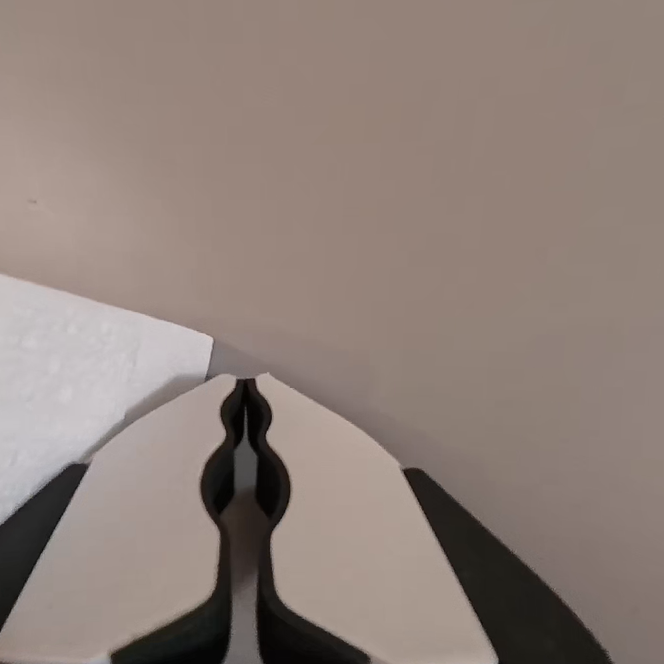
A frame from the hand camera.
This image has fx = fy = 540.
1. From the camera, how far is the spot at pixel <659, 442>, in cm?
The spot at pixel <659, 442> lies at roughly 14.3 cm from the camera.
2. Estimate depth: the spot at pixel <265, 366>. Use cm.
The spot at pixel <265, 366> has a depth from the camera of 15.6 cm.
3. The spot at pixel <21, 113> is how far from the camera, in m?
In this image, the depth of the spot at pixel <21, 113> is roughly 0.173 m.
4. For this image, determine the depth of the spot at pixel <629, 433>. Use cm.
The z-distance from the camera to the spot at pixel <629, 433> is 14.5 cm.
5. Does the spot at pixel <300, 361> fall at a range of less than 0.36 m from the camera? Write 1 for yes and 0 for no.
1
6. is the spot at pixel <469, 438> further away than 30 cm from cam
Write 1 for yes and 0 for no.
0
